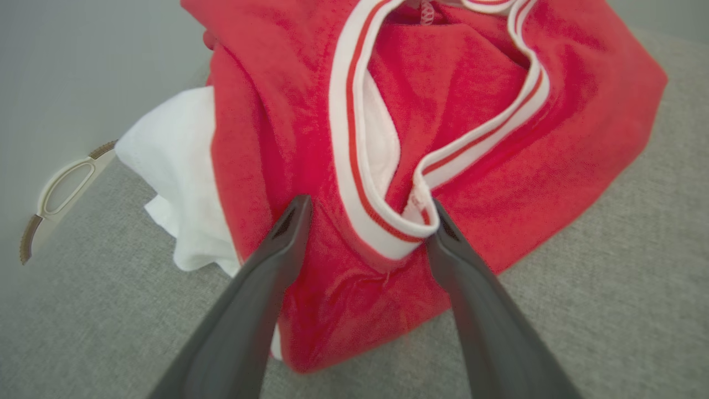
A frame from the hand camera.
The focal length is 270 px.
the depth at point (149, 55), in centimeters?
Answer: 47.3
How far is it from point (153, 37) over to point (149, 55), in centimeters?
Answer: 3.2
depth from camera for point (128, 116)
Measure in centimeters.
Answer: 49.7
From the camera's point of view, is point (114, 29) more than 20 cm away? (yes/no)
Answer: yes
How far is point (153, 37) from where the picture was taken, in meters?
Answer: 0.469
